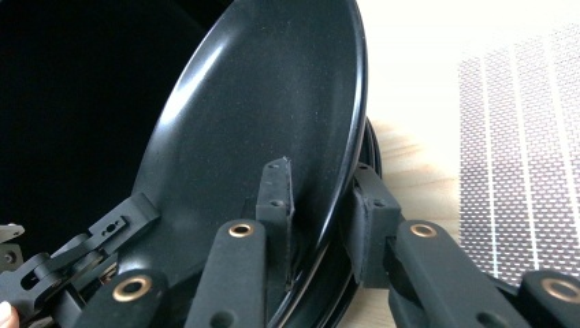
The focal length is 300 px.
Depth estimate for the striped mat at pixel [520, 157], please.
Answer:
About 12.7 cm
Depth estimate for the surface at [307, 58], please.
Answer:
About 14.9 cm
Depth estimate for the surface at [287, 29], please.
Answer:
About 17.3 cm
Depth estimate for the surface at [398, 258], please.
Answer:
About 6.7 cm
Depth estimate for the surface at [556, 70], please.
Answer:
About 13.2 cm
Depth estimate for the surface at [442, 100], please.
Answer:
About 16.7 cm
